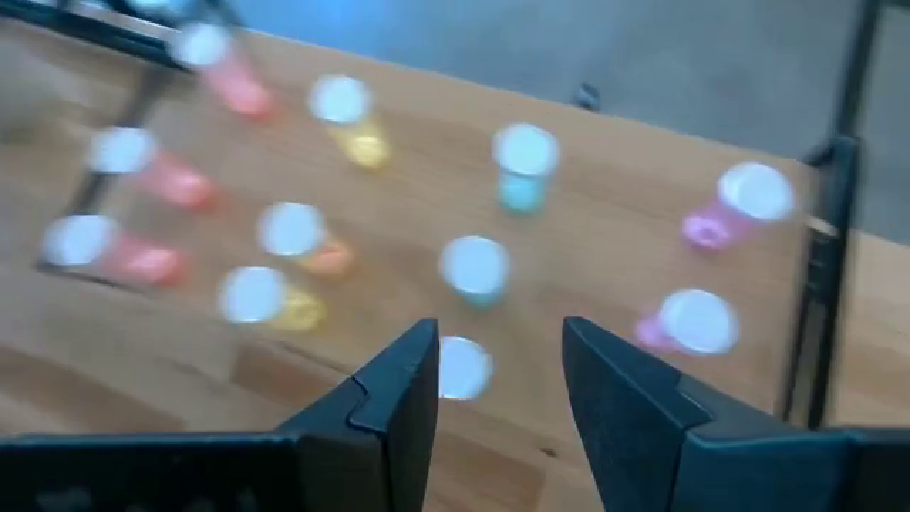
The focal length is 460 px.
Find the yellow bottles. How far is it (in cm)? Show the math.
Location: (258, 296)
Edges: (269, 325), (278, 272)
Span in the image = √((278 - 269)² + (325 - 272)²) = 54 px
Physical span ≈ 2.5 cm
Distance = focal length × physical span / span in the image = 460 × 2.5 / 54 = 21.3 cm
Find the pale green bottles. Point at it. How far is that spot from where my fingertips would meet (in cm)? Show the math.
Where the fingertips would meet: at (508, 335), depth ≈ 10.9 cm
Pale green bottles: at (477, 268), depth ≈ 20.9 cm
Ahead = object depth - fingertip depth = 20.9 - 10.9 = 10.0 cm
Right of the fingertips ≈ -0.5 cm
Down from the fingertips ≈ -1.3 cm
Total distance = √(ahead² + right² + down²) = √(10.0² + (-0.5)² + (-1.3)²) = 10.1 cm
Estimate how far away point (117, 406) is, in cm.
41.1
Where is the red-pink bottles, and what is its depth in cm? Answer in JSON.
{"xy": [142, 168], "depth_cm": 23.8}
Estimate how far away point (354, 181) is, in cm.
29.6
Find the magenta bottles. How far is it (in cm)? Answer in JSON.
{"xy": [688, 320], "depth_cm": 19.7}
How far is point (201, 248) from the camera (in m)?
0.287
